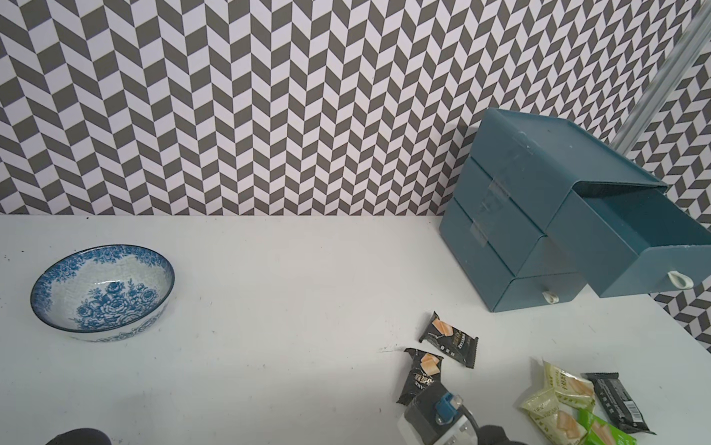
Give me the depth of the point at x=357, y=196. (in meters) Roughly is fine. 0.66
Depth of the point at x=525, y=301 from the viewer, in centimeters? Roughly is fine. 53
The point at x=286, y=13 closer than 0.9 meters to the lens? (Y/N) Y
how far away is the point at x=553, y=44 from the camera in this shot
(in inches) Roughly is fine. 24
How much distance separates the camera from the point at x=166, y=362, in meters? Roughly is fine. 0.36
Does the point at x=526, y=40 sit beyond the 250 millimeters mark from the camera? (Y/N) Y
